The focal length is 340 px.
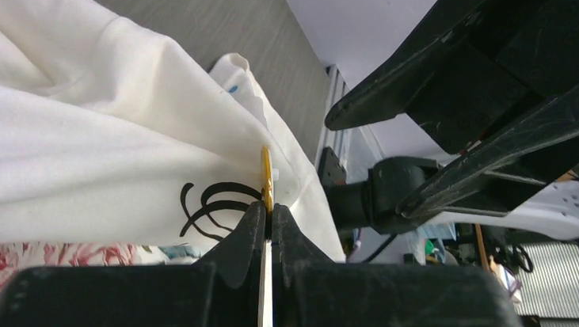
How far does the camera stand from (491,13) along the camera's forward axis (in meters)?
0.17

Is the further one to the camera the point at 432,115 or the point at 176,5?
the point at 176,5

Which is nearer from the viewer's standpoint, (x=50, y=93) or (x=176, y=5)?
(x=50, y=93)

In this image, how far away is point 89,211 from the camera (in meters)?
0.14

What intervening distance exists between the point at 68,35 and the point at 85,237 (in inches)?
4.02

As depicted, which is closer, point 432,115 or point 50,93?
point 50,93

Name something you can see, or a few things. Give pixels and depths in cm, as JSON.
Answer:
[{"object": "shirt", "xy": [56, 150], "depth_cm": 13.4}]

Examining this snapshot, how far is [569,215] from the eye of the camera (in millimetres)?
408

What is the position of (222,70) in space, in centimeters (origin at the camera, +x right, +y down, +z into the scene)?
(-6.8, -9.3, 33.9)

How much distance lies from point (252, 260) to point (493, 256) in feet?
10.85

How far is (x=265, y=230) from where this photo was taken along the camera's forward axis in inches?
4.38

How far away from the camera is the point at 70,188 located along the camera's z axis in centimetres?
13.6

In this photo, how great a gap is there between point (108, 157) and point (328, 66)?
589 millimetres

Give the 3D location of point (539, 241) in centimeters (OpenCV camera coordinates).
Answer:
(268.2, 84.6, 377.2)

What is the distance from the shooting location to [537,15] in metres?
0.16

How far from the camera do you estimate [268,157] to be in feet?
0.49

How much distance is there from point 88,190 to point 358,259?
1.601 feet

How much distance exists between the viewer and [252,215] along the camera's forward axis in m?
0.12
